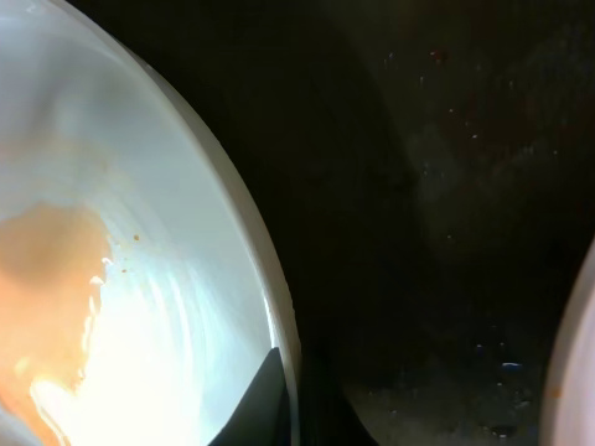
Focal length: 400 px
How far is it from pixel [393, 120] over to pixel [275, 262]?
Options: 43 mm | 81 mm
43 mm
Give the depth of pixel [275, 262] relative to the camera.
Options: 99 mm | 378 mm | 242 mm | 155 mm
99 mm
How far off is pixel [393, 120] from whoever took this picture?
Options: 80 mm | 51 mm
80 mm
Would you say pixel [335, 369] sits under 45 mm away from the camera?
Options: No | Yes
No
